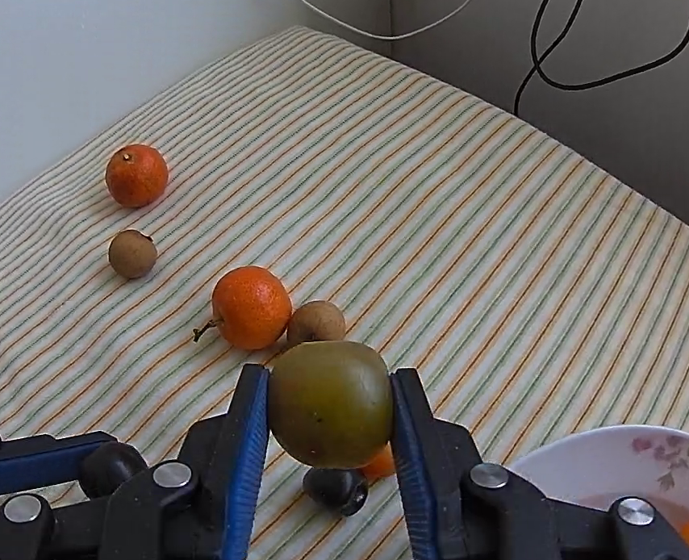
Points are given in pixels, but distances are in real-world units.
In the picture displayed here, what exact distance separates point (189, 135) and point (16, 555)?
307 mm

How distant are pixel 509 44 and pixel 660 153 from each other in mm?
164

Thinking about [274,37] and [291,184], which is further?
[274,37]

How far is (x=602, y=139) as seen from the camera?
383 mm

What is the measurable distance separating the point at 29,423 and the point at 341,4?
44.5 centimetres

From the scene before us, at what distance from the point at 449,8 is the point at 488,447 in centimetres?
40.1

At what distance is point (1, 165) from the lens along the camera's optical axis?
0.949ft

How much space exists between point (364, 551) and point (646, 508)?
0.421 feet

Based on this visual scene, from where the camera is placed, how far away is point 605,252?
0.239m

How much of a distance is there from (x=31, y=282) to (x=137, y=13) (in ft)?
0.676

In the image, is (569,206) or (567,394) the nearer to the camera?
(567,394)

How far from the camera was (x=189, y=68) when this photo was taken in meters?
0.366

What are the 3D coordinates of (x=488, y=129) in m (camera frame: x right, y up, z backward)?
(0.093, 0.095, -0.299)

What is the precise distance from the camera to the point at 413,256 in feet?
0.814

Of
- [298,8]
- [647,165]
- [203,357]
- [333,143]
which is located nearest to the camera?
[203,357]

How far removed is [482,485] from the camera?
7.7cm

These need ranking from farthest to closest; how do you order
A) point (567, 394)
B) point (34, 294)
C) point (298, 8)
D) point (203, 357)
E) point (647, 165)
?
point (298, 8) > point (647, 165) > point (34, 294) > point (203, 357) > point (567, 394)

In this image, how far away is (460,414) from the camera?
20.0cm

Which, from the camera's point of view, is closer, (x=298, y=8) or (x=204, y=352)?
(x=204, y=352)

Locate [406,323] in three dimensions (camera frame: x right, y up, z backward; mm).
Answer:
(28, -20, -227)

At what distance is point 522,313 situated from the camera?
22.5 centimetres

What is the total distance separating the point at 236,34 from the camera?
1.239 ft

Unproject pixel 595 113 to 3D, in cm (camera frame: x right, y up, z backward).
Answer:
(21.6, 13.9, -36.9)
